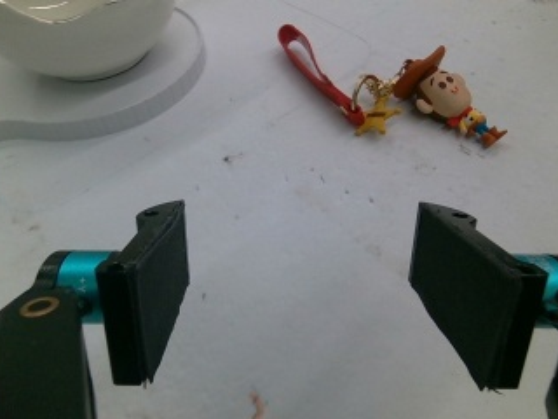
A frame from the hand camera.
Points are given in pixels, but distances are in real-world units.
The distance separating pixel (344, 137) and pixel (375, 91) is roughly 3.9 cm.
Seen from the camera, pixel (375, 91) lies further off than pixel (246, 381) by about 9.4 cm.
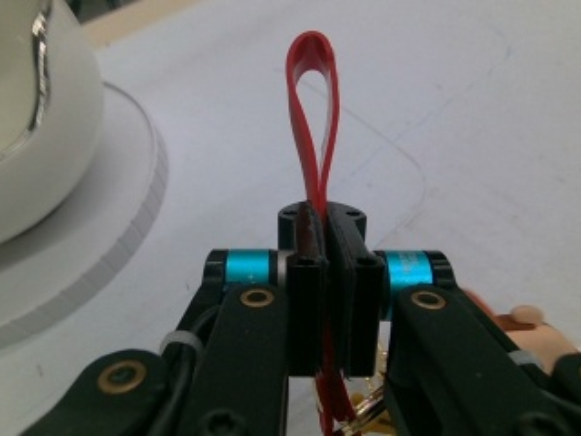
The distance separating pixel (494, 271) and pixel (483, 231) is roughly 2.0 cm.
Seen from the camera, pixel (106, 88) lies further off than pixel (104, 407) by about 17.7 cm.
